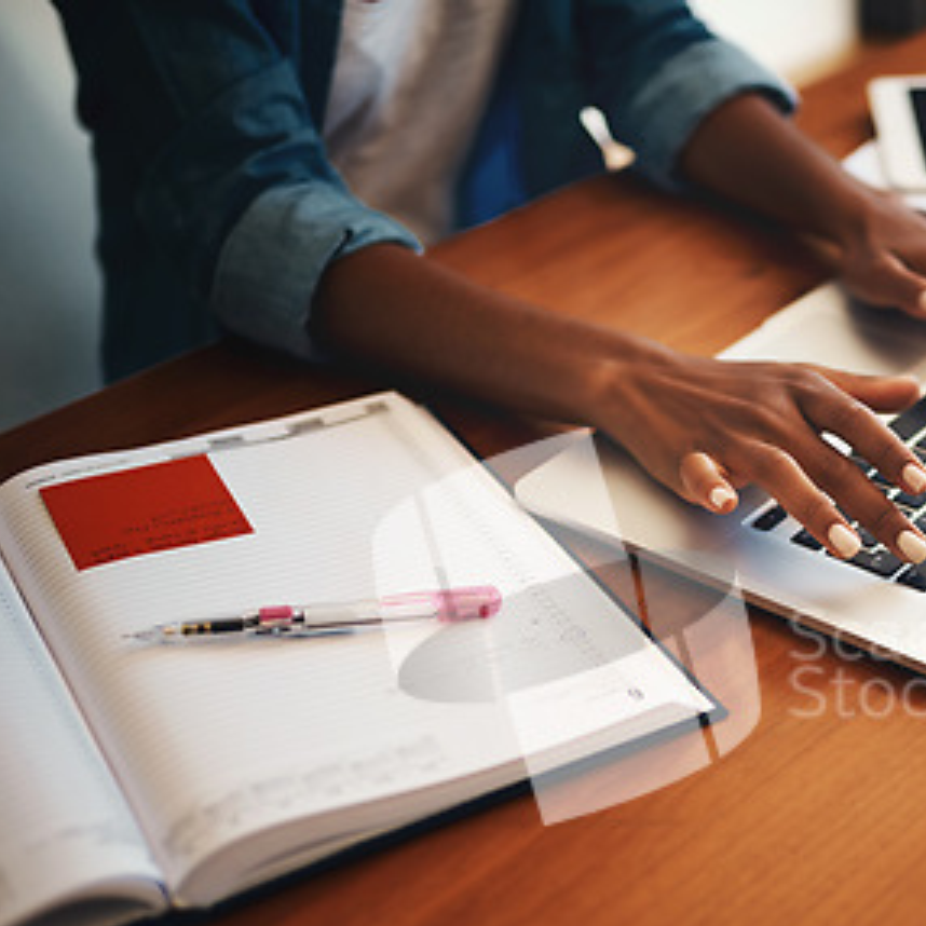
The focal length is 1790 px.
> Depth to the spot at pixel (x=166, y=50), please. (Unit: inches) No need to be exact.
34
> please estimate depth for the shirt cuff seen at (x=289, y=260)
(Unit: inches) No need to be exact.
34
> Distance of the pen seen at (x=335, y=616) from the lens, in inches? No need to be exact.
27
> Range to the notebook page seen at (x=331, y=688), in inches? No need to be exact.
26
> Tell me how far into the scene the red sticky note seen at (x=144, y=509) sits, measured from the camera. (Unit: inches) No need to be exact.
29
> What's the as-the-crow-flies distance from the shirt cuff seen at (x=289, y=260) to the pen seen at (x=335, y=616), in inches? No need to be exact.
10
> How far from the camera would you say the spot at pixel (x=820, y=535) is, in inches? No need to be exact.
28
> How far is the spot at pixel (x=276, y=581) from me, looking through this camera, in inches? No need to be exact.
28
